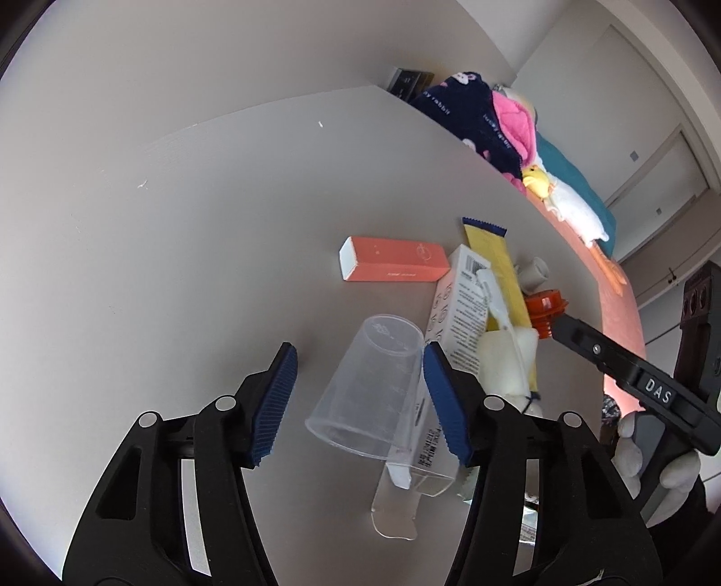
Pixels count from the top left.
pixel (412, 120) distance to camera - 32.0 centimetres.
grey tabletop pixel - (180, 226)
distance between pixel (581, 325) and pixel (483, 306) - 7.0 centimetres.
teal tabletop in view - No.
